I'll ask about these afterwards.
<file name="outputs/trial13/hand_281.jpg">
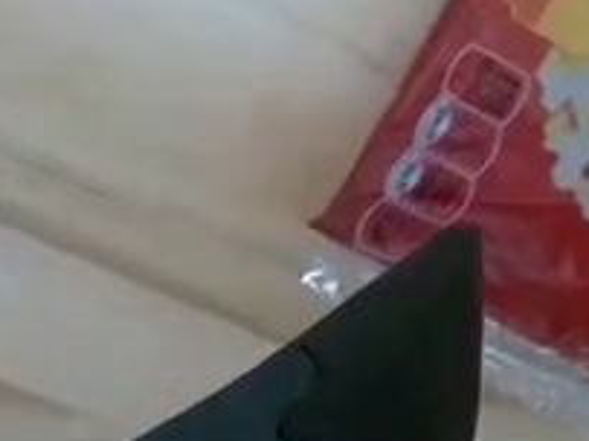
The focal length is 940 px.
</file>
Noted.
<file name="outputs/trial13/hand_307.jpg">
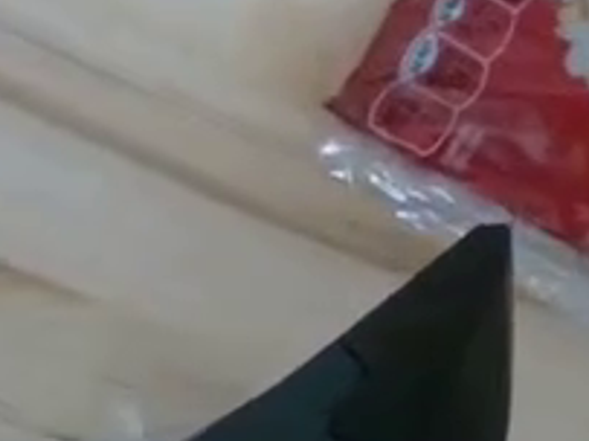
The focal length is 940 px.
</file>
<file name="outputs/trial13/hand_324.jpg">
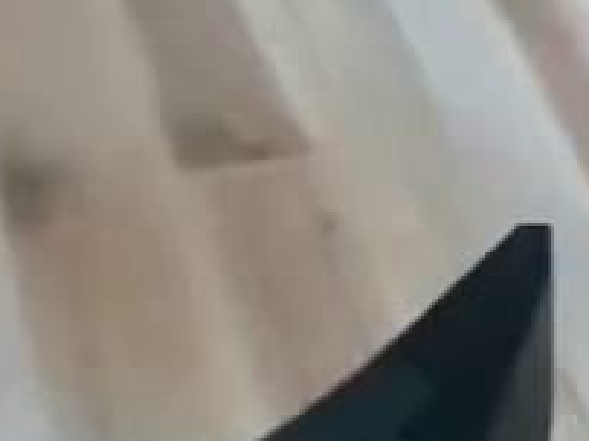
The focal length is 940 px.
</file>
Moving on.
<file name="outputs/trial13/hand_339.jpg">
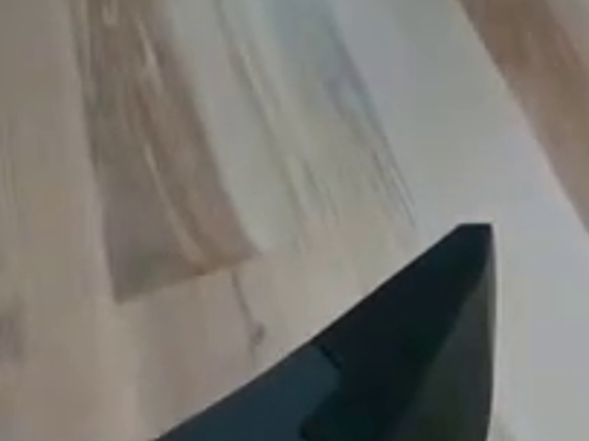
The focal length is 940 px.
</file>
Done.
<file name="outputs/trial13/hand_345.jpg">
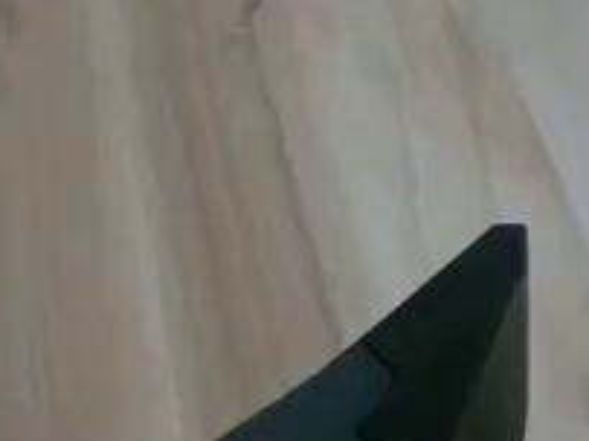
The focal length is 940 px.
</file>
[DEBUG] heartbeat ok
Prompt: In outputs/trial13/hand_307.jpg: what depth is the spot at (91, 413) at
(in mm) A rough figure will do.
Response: 175

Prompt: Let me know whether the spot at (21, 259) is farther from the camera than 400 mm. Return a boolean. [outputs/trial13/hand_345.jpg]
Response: False

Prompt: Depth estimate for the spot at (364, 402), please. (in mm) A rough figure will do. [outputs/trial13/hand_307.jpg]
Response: 68

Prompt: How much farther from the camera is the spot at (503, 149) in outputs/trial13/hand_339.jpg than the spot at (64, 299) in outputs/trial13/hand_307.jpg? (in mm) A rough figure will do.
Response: 118

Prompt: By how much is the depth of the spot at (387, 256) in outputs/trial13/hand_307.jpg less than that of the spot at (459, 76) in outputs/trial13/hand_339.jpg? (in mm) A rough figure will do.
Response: 139

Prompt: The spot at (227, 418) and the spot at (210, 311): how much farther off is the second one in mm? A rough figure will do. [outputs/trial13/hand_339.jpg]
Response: 209

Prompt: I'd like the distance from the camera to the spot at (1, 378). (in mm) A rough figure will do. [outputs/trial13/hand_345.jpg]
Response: 218

